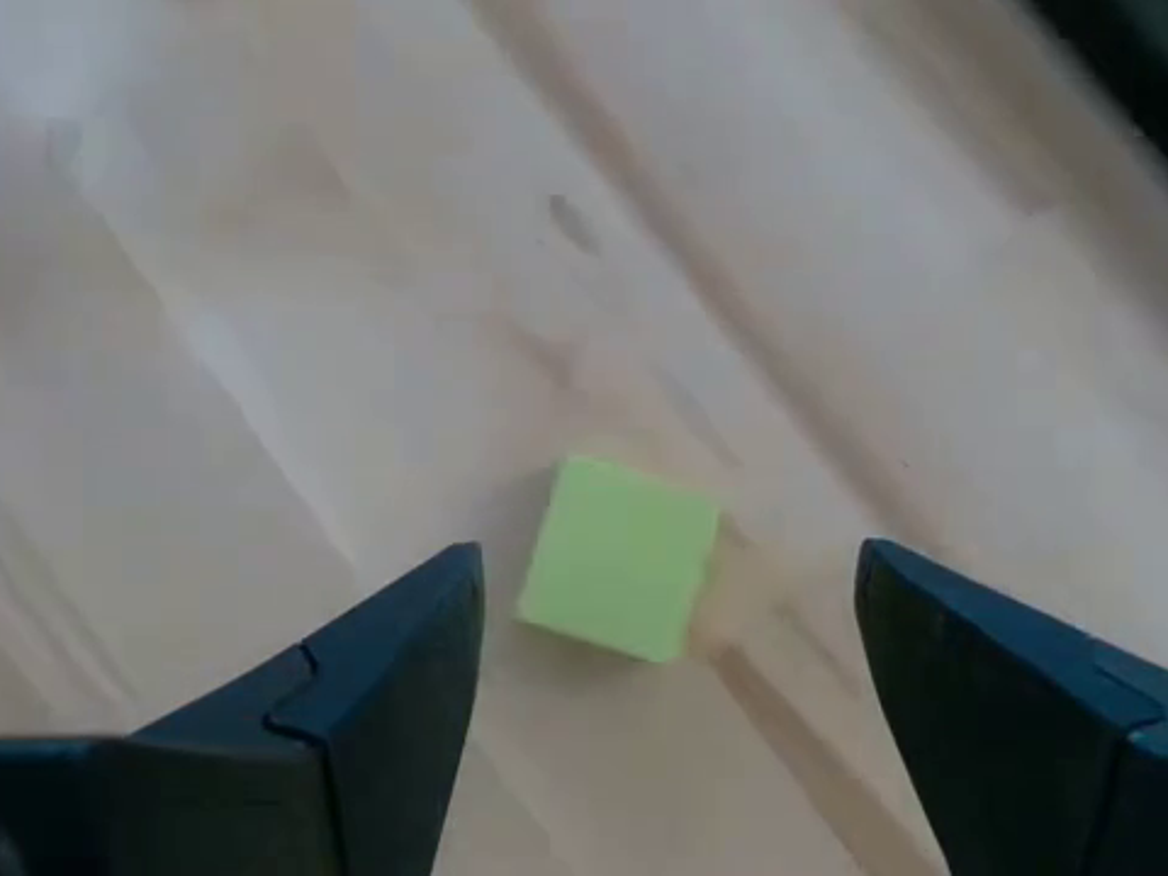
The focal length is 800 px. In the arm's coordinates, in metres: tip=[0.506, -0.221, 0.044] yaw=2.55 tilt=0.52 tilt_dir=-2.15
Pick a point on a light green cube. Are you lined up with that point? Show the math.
Light green cube: pixel (621, 558)
Spot straight below the gripper: (666, 572)
Offset right in the picture ≈ -0.007 m
Offset up in the picture ≈ 0.002 m
Picture right, in the arm's axes = (cos(yaw), sin(yaw)) = (cos(2.55), sin(2.55)) = (-0.830, 0.558)
Picture up, in the arm's axes = (-sin(yaw), cos(yaw)) = (-0.558, -0.830)
Move = offset right × picture right + offset up × picture up = -0.007 × (-0.830, 0.558) + 0.002 × (-0.558, -0.830) = (0.005, -0.006) m
Target = tip + move = (0.506, -0.221) + (0.005, -0.006) = (0.511, -0.227) m
Distance to move = √(0.005² + (-0.006)²) = 0.008 m
Lined up (within 0.02 m)? 0.008 < 0.02, so yes
